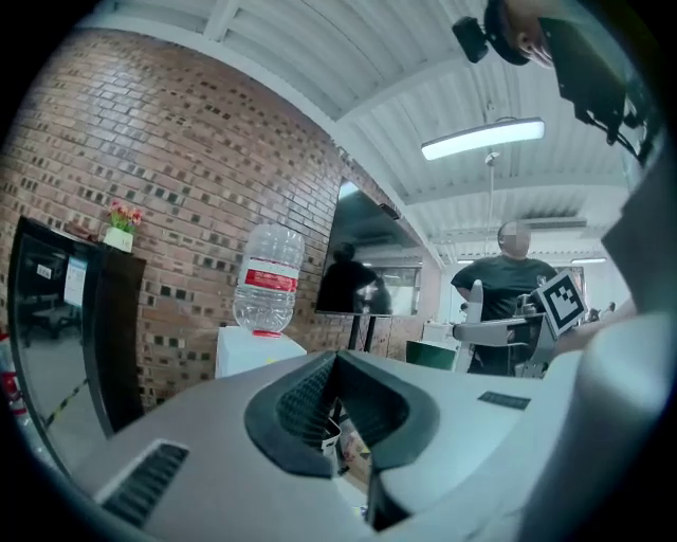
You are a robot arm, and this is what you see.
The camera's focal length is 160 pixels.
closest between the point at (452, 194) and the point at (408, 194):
The point at (452, 194)
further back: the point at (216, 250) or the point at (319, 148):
The point at (319, 148)
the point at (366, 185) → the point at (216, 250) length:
163.0 cm
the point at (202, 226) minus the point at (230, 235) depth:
-10.6 cm
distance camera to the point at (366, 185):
170.7 cm
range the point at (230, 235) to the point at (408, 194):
290.2 cm
